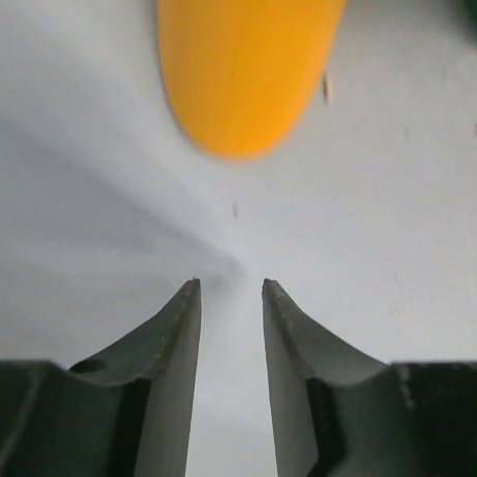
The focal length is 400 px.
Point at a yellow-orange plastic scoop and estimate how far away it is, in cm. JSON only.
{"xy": [244, 46], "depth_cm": 11.4}
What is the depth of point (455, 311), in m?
0.191
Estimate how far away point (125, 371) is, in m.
0.071
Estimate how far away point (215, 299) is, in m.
0.176
